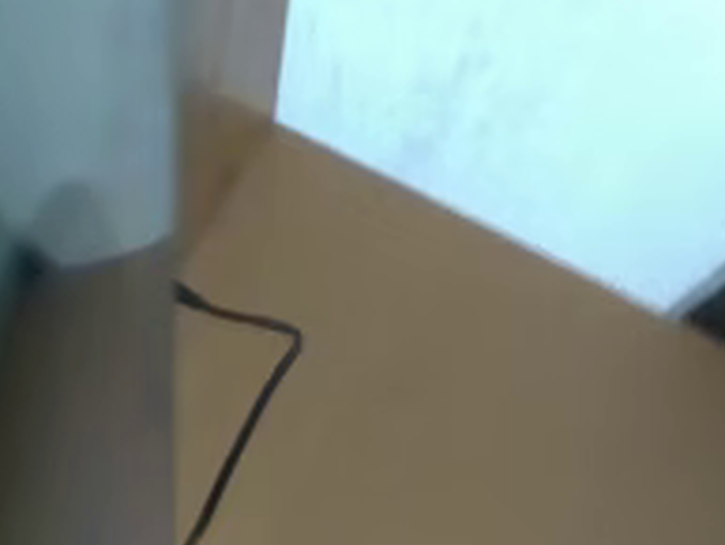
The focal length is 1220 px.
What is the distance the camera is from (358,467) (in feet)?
3.177

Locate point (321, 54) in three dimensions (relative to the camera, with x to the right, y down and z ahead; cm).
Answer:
(-3.4, -16.2, 92.6)

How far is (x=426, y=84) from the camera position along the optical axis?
89.9cm

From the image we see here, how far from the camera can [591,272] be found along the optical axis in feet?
3.423

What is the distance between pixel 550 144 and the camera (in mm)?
896

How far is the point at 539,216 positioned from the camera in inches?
39.24

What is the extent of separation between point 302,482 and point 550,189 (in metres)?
0.289

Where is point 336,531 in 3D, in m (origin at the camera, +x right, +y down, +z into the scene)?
(-0.024, 0.198, 0.950)

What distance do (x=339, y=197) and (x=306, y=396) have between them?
17.5 cm

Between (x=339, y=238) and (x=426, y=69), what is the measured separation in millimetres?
198

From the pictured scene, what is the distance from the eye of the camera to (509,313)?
1022mm

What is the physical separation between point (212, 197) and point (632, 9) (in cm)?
38.2

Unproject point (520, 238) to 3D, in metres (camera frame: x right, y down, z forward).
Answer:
(0.122, -0.027, 1.047)

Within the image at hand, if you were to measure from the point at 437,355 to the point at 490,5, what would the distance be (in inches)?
12.64

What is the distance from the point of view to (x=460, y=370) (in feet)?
3.287

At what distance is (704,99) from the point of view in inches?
30.29

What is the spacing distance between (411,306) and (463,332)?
0.046m

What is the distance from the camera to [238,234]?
1025mm
